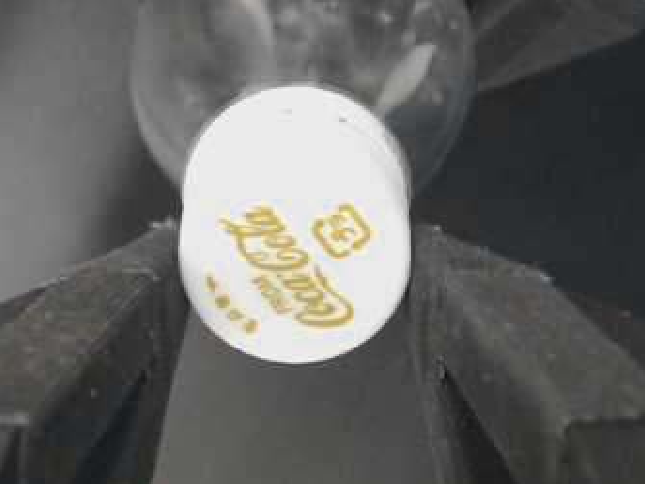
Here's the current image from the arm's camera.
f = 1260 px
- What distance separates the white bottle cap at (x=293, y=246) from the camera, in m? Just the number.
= 0.154
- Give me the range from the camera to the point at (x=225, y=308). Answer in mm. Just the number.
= 157
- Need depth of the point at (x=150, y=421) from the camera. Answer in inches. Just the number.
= 5.7
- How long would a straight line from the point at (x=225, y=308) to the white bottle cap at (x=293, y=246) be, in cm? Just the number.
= 1.2
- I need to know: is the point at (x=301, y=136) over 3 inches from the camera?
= yes
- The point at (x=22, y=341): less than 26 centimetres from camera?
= yes
